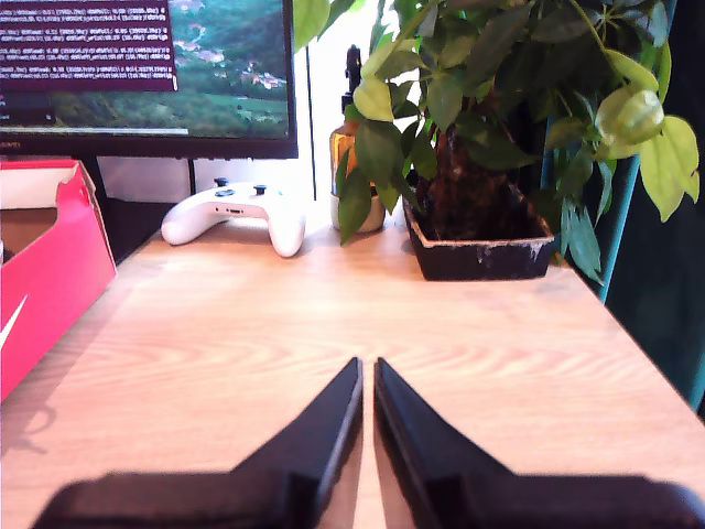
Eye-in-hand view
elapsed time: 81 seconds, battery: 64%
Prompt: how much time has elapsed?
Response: 81 seconds

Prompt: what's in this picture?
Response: a light wooden desk with a leafy plant, a white game controller, a red box and part of a monitor, seen past a dark gripper.

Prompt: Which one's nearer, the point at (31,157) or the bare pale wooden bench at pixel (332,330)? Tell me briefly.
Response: That's the bare pale wooden bench at pixel (332,330).

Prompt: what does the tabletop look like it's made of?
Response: it looks like light-coloured wood.

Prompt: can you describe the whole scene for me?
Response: a dark two-fingered gripper reaches over a mostly empty wooden tabletop. along the back there's a monitor showing text over a green landscape, a white game controller, an amber bottle and a leafy plant in a black pot. a red box sits on the left.

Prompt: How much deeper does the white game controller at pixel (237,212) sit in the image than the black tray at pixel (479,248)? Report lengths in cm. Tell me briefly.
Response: The white game controller at pixel (237,212) is farther by 9.4cm.

